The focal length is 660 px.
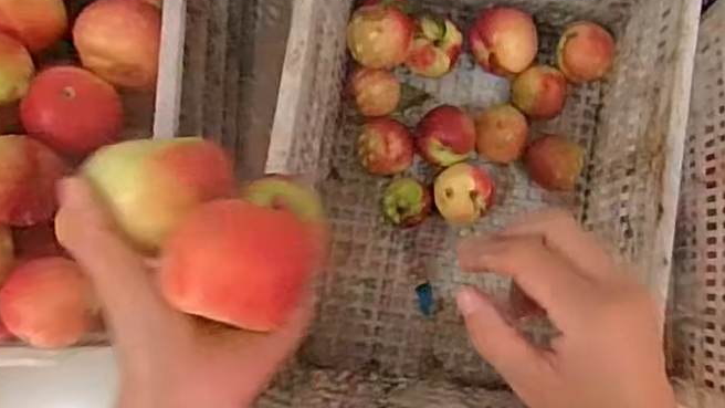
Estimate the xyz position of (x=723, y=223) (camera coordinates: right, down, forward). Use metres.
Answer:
(0.377, 0.021, 0.625)

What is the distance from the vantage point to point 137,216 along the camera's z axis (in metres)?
0.345

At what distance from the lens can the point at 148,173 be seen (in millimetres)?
355

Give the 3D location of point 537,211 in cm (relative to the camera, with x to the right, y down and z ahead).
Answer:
(21.4, 0.9, 76.6)

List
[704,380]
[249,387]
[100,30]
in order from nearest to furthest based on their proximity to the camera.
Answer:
[249,387] → [100,30] → [704,380]

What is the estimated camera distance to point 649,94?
57.6cm

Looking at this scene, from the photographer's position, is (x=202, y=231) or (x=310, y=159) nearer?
(x=202, y=231)

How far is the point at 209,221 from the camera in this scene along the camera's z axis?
0.334 m

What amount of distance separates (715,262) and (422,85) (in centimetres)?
39.8

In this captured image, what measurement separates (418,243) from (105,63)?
37.4 cm

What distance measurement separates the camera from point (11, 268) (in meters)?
0.523

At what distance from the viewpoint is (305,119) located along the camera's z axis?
0.579m

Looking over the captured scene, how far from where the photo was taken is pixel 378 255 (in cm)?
77.8

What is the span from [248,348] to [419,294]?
46.9 cm

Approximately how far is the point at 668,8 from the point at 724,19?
0.109 m

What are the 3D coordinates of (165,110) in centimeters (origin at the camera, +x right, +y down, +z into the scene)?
(-14.8, -7.4, 56.2)

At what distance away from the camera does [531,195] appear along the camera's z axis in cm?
77.3

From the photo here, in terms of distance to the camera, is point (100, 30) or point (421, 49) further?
point (421, 49)

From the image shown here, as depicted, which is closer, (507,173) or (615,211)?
(615,211)

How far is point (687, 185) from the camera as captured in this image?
71.5 centimetres

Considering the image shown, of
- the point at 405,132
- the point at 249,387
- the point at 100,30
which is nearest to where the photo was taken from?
the point at 249,387

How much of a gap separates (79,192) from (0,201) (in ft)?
0.668

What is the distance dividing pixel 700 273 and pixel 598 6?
321mm
